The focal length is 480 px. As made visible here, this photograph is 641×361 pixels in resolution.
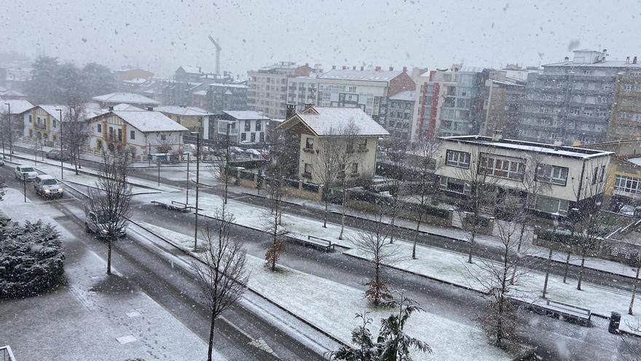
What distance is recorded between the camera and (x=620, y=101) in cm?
6456

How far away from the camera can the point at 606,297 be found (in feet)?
72.8

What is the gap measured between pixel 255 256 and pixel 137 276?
6074 mm

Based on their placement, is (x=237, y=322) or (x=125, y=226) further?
(x=125, y=226)

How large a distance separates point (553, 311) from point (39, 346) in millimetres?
19163

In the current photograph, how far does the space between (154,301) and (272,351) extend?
618 centimetres

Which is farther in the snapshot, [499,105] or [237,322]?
[499,105]

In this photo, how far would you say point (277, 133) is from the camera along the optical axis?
162 feet

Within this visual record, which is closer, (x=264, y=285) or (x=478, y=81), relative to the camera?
(x=264, y=285)

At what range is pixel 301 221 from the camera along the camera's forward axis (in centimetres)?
3341

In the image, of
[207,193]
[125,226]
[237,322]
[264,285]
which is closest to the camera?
[237,322]

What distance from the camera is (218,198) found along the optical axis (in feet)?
130

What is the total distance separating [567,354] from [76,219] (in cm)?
2848

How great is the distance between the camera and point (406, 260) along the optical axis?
2584 cm

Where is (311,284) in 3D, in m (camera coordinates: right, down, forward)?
(-0.42, 4.73, 21.72)

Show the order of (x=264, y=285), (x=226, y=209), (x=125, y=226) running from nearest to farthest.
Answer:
(x=264, y=285) → (x=125, y=226) → (x=226, y=209)

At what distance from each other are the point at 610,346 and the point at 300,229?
60.1 ft

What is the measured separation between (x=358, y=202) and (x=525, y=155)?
13.4m

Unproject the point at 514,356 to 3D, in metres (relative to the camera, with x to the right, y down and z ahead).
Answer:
(6.62, 5.99, 16.20)

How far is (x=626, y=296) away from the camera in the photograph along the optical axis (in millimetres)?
22625

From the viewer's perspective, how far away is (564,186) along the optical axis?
3497 centimetres

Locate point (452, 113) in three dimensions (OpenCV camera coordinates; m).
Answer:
(21.06, -10.67, 75.69)

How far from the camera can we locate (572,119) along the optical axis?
70.1 metres
